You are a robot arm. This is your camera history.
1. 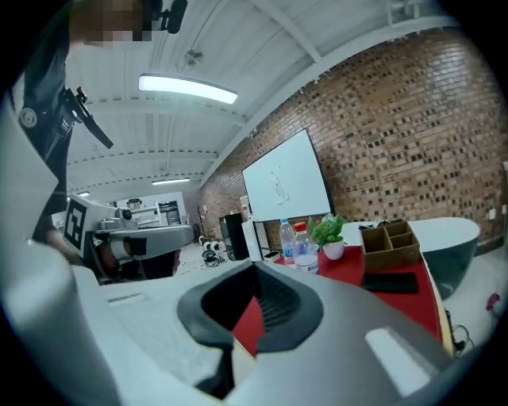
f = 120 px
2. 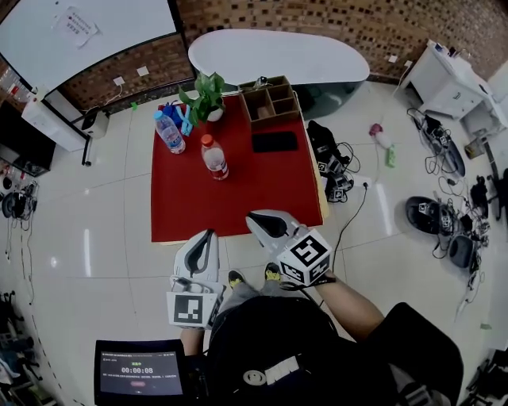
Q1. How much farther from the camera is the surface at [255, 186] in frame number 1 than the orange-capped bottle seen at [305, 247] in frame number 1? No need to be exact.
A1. 1.5 m

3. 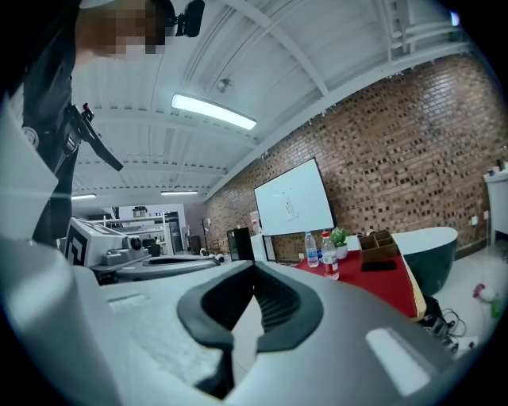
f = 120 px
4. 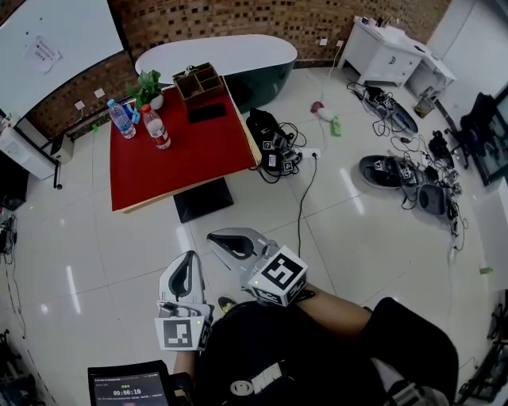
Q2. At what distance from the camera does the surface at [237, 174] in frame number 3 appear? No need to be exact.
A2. 3.3 m

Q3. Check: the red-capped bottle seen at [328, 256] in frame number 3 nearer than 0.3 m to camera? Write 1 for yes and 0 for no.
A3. 0

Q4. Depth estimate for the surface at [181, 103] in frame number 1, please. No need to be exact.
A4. 1.4 m

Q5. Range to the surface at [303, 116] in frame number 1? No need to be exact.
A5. 1.4 m

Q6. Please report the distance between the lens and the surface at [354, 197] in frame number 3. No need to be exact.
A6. 1.3 m

